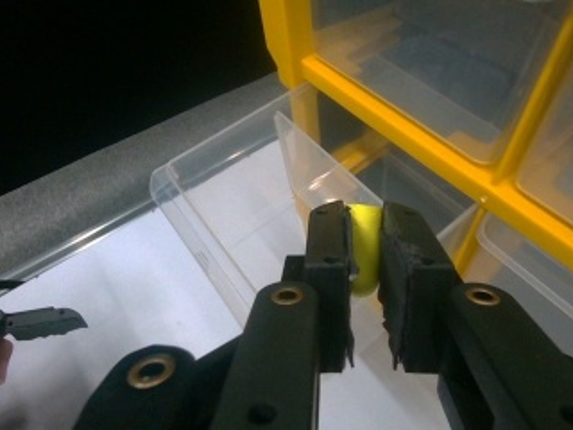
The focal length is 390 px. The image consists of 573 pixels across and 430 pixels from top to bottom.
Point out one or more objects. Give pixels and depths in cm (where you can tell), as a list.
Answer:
- clear drawer (240, 205)
- white table (126, 269): 40.3 cm

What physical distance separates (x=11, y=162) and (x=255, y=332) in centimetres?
134.0

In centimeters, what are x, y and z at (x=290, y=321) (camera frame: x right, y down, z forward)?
(0.1, 1.8, 6.5)

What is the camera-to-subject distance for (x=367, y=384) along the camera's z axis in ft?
1.009

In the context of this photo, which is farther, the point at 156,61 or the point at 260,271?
the point at 156,61

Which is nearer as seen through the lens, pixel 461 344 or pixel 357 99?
pixel 461 344

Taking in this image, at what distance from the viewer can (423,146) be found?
6.48 inches

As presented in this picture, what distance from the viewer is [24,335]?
260 millimetres

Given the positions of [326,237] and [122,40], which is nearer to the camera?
[326,237]

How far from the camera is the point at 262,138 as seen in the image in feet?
0.737

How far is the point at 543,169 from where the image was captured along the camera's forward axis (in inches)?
5.07

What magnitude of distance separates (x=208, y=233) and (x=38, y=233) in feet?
4.397

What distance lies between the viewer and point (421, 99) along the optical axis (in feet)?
0.521

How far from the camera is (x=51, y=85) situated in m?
1.051

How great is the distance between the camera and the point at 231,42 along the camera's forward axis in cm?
121.6

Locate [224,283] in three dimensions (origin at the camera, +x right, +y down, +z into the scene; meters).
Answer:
(-0.024, 0.028, 0.160)

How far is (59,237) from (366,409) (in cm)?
127.3

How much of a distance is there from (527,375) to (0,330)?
293 millimetres
